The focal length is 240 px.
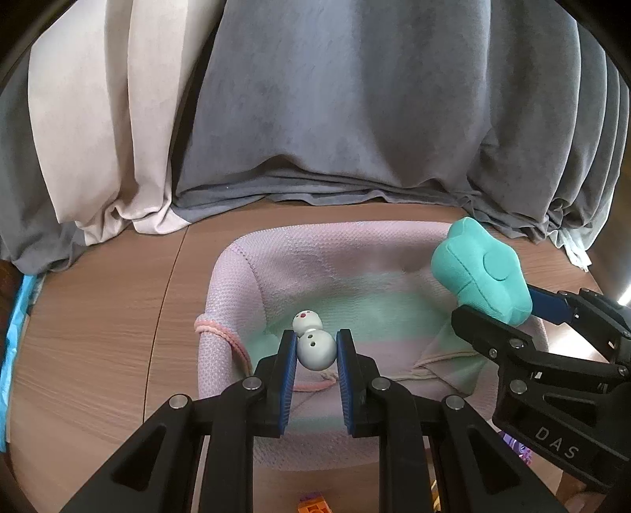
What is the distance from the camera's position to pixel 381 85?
26.6 cm

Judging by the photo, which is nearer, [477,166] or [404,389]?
[404,389]

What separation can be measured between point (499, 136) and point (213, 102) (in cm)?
46.3

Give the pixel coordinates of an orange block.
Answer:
(314, 502)

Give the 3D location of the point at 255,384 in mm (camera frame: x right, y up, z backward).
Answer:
(-21, -38, -75)

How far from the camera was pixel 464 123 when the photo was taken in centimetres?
26.2

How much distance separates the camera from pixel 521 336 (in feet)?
0.256

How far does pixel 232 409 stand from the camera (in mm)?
61

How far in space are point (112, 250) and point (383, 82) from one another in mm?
511

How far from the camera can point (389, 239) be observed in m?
0.176

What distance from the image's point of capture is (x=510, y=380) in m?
0.066

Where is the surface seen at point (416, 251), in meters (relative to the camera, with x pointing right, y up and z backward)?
(0.082, 0.018, -0.187)

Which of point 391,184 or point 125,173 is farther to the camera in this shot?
point 391,184

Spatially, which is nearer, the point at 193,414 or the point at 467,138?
the point at 193,414

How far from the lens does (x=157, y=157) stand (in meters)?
0.253

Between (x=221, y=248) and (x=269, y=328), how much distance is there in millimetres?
173

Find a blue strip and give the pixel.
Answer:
[15, 315]

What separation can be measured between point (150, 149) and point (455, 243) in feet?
1.155

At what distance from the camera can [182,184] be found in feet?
1.057
